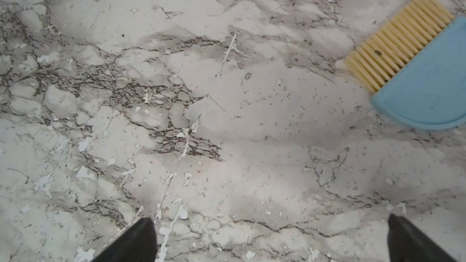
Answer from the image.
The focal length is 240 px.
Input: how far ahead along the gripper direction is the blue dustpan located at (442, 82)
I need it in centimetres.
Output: 13.6 cm
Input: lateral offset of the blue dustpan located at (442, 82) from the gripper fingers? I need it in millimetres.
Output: right by 155 mm
